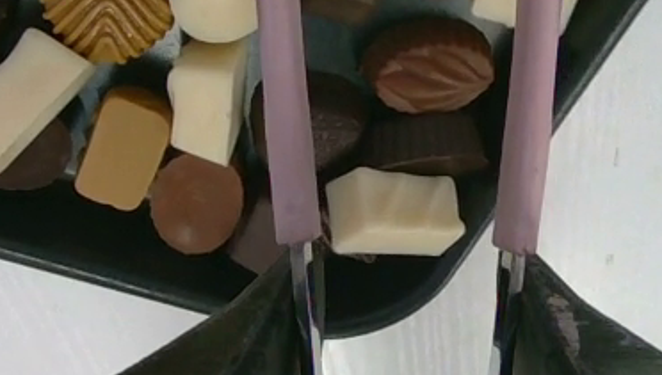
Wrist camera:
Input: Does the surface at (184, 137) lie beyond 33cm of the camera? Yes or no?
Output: no
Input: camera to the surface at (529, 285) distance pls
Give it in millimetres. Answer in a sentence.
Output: The estimated depth of the surface at (529, 285) from the camera is 113mm.
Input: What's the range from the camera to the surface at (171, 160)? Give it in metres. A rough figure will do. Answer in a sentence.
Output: From the lens, the surface at (171, 160) is about 0.21m away.
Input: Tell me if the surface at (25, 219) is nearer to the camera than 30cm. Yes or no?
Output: yes
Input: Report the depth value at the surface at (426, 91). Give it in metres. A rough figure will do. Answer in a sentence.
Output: In camera coordinates, the surface at (426, 91) has a depth of 0.20m.
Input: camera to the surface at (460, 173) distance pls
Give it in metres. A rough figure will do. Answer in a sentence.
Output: The depth of the surface at (460, 173) is 0.22m.
